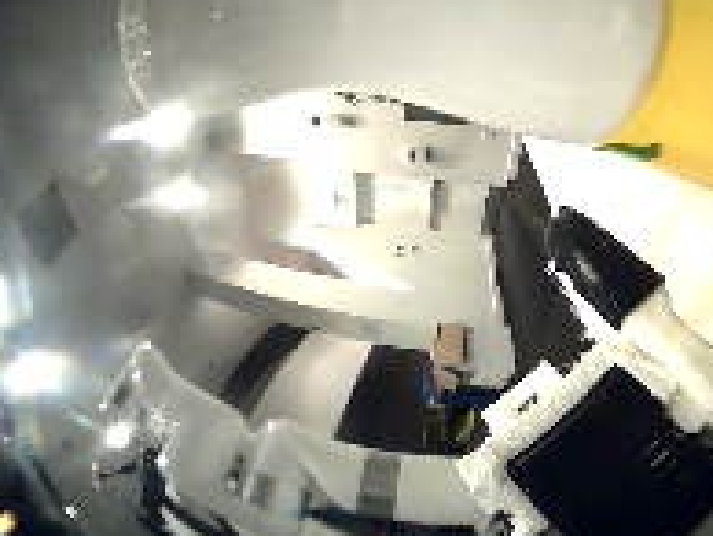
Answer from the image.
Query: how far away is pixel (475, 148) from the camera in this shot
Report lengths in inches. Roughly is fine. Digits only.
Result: 103
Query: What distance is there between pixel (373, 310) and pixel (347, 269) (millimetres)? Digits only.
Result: 828
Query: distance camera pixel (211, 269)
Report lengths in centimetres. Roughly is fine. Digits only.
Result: 375
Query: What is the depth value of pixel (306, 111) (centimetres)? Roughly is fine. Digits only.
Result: 288
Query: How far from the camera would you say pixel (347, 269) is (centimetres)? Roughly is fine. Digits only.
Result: 379
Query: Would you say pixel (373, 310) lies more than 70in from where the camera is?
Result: Yes.
